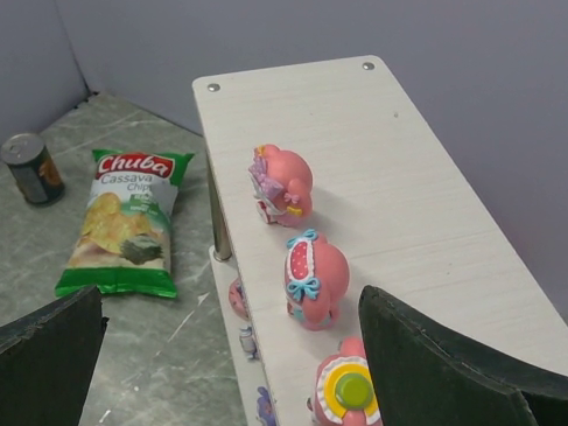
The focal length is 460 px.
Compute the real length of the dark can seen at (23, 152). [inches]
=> It's about 4.9 inches long.
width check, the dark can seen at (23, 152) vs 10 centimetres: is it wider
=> No
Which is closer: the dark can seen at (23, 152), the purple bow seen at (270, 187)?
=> the purple bow
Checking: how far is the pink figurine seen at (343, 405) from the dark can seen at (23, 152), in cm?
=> 69.9 centimetres or so.
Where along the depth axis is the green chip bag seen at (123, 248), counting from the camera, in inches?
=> It's roughly 26.4 inches from the lens.
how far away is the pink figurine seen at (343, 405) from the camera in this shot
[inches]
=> I'd say 8.4 inches.
